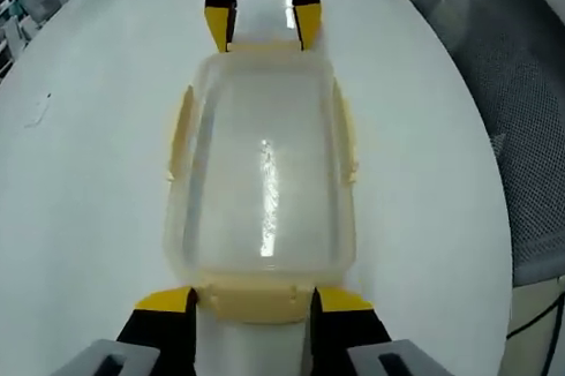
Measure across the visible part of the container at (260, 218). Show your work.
True size ≈ 12.7 cm
Edge pixels: (169, 173), (354, 175)
Size in the image = √((354 − 169)² + (175 − 173)²) = 185 px
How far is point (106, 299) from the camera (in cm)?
15.0
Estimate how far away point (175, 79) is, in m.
0.231
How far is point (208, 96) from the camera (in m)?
0.196
